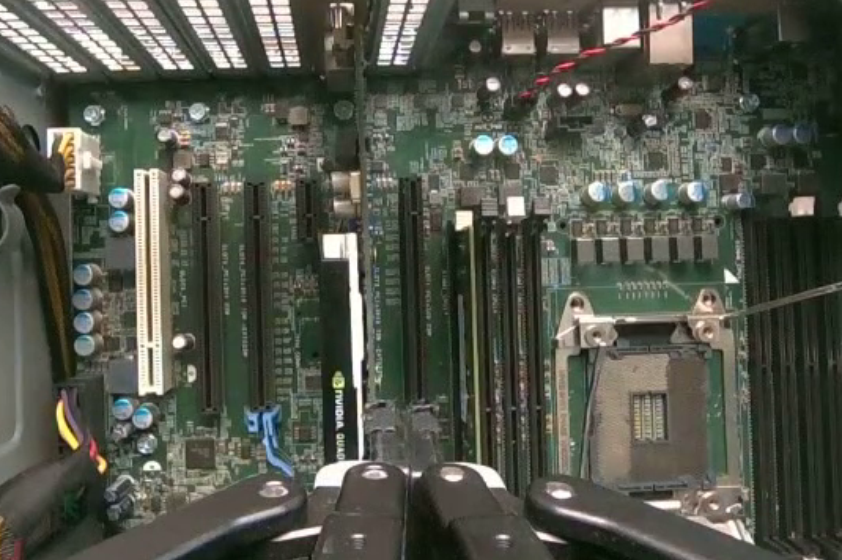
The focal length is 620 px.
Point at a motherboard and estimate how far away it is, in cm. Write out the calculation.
Pixel: (424, 269)
Edges: (75, 298), (748, 279)
Size in the image = sqrt((748 - 75)^2 + (298 - 279)^2) = 673 px
True size ≈ 27.2 cm
Distance from the camera = focal length * true size / size in the image = 620 * 27.2 / 673 = 25.1 cm
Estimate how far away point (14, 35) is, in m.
0.20
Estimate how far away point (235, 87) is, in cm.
25.1
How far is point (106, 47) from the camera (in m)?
0.21
